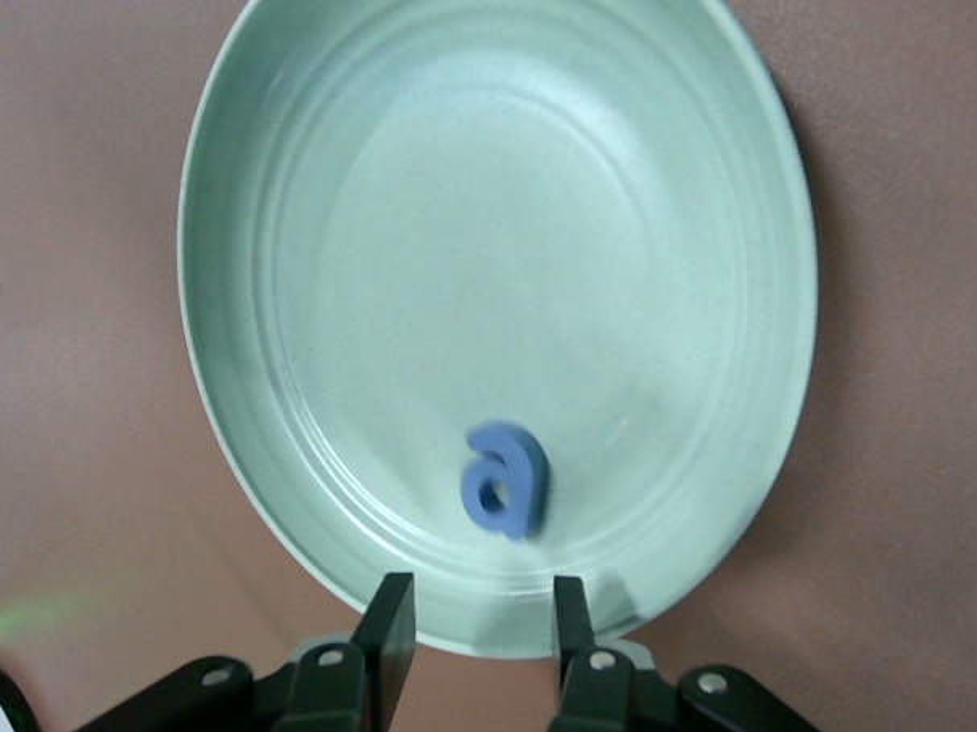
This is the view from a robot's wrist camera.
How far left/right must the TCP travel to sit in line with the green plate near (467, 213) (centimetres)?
0.5 cm left
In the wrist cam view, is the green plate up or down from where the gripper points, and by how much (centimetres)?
11.2 cm up
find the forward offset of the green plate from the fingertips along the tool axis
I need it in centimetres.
2.5 cm
